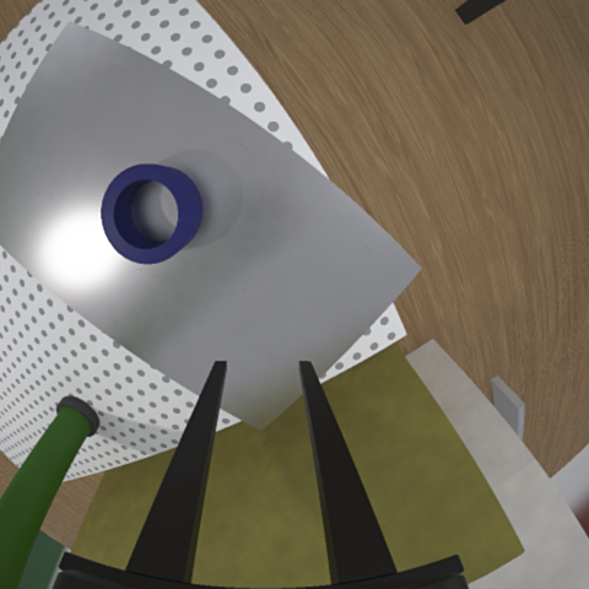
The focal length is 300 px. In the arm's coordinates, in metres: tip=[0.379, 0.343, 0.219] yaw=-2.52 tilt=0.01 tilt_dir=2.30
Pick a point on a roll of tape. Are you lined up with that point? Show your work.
Roll of tape: at (123, 219)
Where the gripper would land: (263, 255)
Gap right in the image ≈ -0.163 m
Gap up in the image ≈ 0.053 m
Image right, in the arm's axes = (cos(yaw), sin(yaw)) = (cos(-2.52), sin(-2.52)) = (-0.813, -0.582)
Image up, in the arm's axes = (-sin(yaw), cos(yaw)) = (0.582, -0.813)
Move = gap right × image right + gap up × image up = -0.163 × (-0.813, -0.582) + 0.053 × (0.582, -0.813) = (0.163, 0.052) m
Target = tip + move = (0.379, 0.343) + (0.163, 0.052) = (0.542, 0.395) m
Length of the move = √(0.163² + 0.052²) = 0.171 m
Lined up (within 0.02 m)? 0.171 ≥ 0.02, so no
